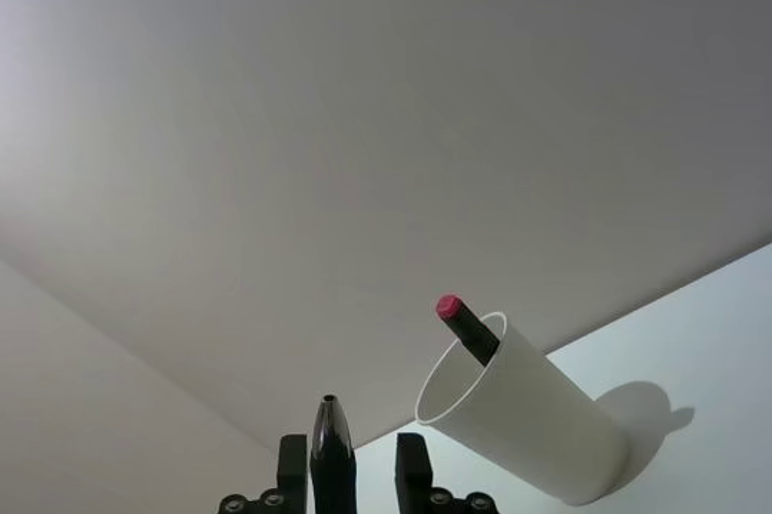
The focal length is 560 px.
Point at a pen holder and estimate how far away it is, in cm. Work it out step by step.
Position in the image: (516, 411)
Edge pixels: (446, 353), (596, 498)
Size in pixels = √((596 − 446)² + (498 − 353)²) = 209 px
Actual size ≈ 13.0 cm
Distance from the camera = focal length × actual size / size in pixels = 560 × 13.0 / 209 = 34.8 cm
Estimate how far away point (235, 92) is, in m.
0.48
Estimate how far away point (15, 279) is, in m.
1.04
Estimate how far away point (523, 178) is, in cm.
40.9
